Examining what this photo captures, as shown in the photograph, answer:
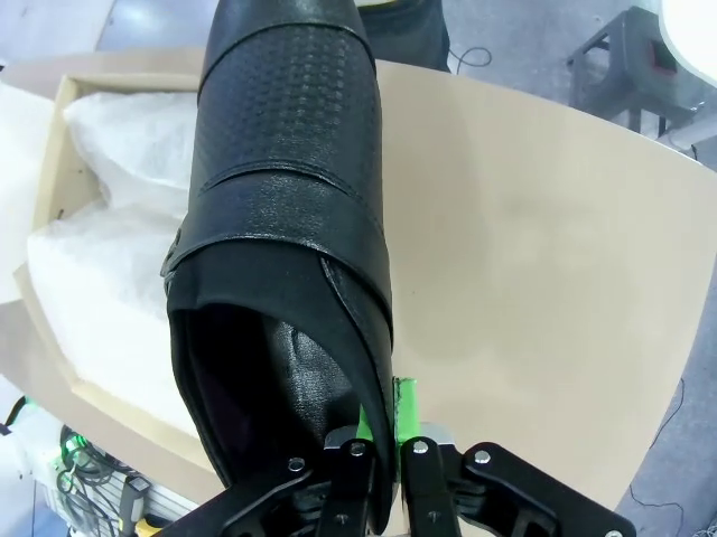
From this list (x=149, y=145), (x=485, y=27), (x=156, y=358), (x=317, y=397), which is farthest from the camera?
(x=485, y=27)

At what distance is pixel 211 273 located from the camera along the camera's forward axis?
0.313ft

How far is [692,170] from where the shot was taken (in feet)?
1.056

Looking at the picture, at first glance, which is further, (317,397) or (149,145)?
(149,145)

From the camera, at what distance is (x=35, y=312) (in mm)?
380

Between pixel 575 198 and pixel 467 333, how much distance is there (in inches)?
6.83

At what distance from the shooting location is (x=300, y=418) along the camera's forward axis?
13.9 centimetres

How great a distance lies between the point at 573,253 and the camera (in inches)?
14.23

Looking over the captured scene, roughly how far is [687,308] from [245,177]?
0.459 metres

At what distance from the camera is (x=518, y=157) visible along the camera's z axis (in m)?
0.362

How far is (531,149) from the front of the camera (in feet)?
1.177

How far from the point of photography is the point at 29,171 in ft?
1.529

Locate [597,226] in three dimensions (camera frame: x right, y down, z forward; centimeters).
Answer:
(23.8, -5.1, 35.3)

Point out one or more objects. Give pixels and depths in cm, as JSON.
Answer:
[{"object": "shoe", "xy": [291, 224], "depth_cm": 9.9}, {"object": "box", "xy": [52, 169], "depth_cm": 34.8}]

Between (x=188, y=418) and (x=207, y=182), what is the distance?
410 millimetres

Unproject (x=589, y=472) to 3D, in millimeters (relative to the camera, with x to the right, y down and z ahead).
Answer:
(268, 226, 377)

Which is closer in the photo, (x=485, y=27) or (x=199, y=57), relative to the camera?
(x=199, y=57)

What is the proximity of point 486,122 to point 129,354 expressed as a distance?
0.440m
